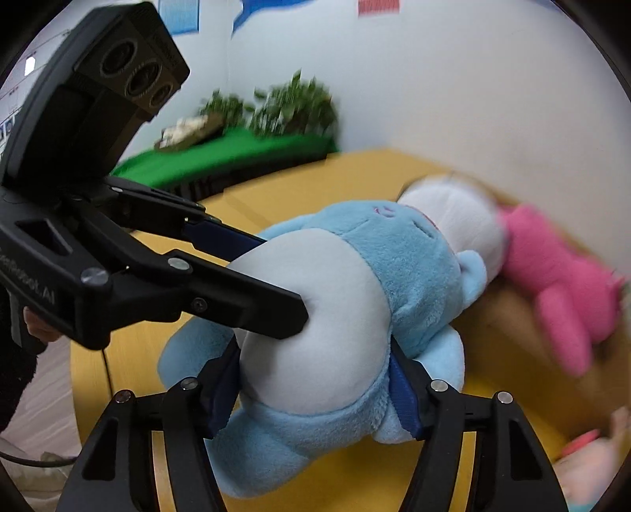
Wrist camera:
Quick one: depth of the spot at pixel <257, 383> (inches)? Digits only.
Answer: 3.6
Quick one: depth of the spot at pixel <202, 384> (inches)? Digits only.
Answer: 3.0
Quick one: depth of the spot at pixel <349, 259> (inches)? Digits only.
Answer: 4.4
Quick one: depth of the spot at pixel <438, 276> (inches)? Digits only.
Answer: 4.8
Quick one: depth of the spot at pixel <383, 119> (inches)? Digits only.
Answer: 34.7
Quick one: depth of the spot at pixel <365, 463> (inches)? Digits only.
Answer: 5.8
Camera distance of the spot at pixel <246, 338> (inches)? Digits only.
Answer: 3.9
